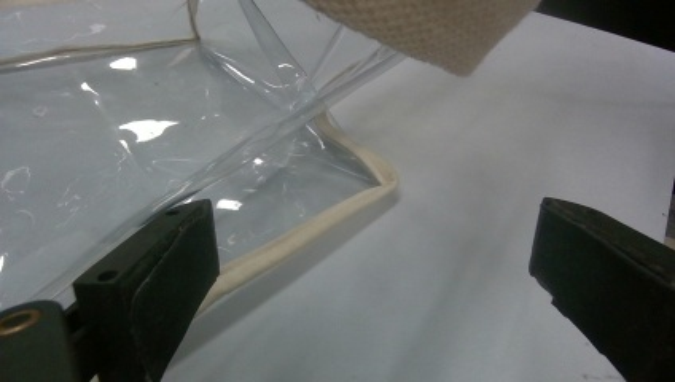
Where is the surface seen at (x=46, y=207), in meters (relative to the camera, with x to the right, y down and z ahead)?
(-0.133, 0.008, 0.156)

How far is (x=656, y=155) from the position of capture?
25.9 cm

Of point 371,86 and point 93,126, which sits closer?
point 93,126

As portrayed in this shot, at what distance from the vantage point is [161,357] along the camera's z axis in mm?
65

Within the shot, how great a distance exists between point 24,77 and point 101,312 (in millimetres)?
259

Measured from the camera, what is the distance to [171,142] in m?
0.201

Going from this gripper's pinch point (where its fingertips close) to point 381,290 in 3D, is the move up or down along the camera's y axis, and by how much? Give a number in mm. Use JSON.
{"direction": "down", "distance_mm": 35}

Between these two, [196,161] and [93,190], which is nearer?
[93,190]

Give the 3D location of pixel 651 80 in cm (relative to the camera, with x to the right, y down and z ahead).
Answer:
(34.1, -12.0, 37.3)

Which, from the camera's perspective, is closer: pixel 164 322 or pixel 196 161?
pixel 164 322

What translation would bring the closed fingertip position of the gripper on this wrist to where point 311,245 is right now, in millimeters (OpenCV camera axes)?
(-22, 18, 46)

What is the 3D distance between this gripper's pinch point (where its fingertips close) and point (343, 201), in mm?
51

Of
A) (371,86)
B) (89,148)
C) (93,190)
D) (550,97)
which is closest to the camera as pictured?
(93,190)

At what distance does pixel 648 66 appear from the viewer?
0.408 metres

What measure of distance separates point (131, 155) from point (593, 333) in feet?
0.686

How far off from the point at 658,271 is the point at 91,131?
247 mm

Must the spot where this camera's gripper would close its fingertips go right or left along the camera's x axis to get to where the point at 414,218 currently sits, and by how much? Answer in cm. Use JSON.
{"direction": "right", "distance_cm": 3.1}

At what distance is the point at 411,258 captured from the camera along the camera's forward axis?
162 mm

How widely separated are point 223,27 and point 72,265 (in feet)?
0.896

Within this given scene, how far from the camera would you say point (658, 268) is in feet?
0.201

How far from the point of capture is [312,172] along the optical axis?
19.4 cm

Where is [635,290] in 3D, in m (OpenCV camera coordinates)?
(0.055, 0.018, 0.064)

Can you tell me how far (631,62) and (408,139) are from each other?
1.199 ft

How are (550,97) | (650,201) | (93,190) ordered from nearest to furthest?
(93,190), (650,201), (550,97)

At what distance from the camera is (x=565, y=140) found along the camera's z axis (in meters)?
0.258

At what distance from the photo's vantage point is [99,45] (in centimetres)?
27.3
